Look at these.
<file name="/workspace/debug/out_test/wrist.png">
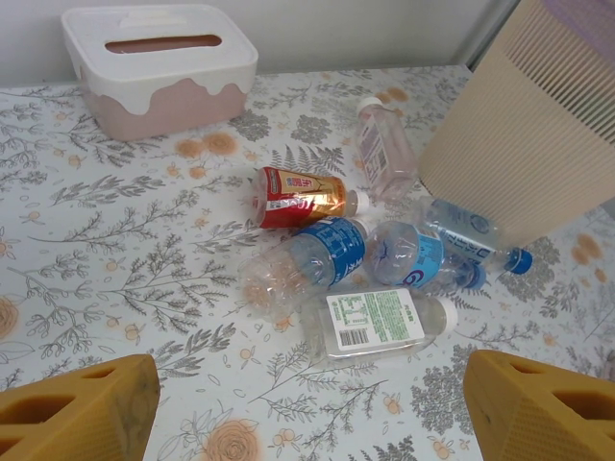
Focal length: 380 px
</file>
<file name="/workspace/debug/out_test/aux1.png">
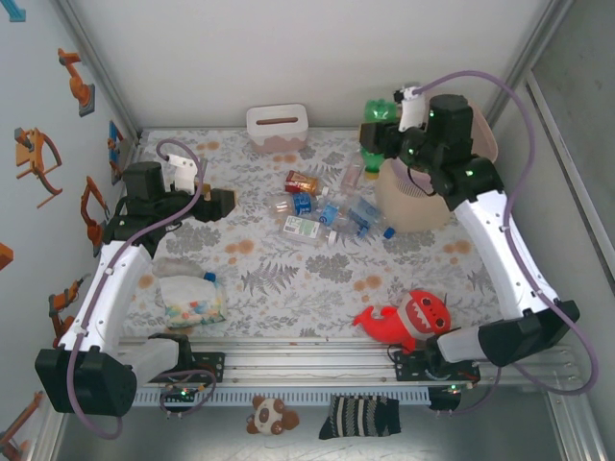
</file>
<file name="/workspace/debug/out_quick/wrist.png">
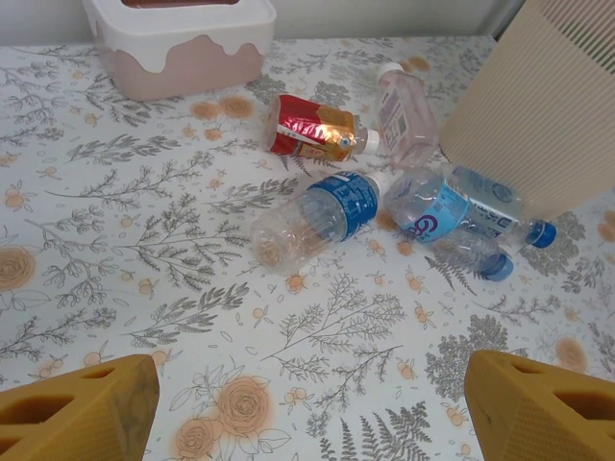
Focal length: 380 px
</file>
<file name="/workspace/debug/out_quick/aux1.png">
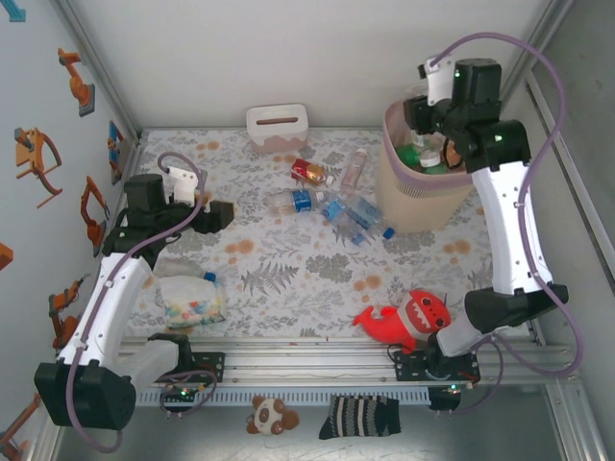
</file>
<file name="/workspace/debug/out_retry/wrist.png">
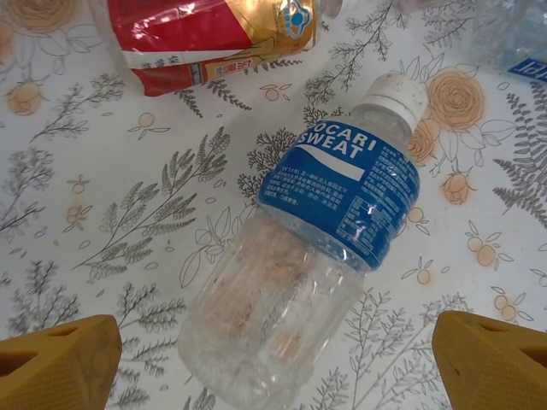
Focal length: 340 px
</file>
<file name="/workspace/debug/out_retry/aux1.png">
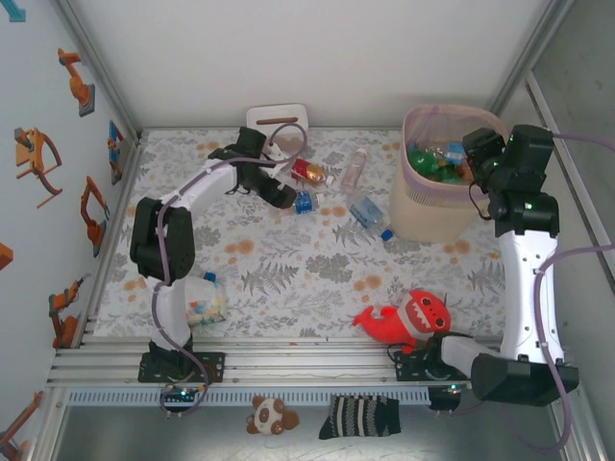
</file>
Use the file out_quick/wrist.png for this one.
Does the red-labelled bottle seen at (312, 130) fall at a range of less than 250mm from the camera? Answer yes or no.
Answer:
no
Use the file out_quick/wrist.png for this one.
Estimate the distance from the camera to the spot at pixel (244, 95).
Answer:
483mm
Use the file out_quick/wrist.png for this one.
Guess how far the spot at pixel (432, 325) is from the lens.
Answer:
388mm
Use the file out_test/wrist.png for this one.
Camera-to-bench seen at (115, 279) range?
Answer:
347mm
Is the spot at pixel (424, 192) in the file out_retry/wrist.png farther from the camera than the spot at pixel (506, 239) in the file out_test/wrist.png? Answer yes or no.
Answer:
no
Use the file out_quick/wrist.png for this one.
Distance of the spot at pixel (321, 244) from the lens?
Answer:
352mm
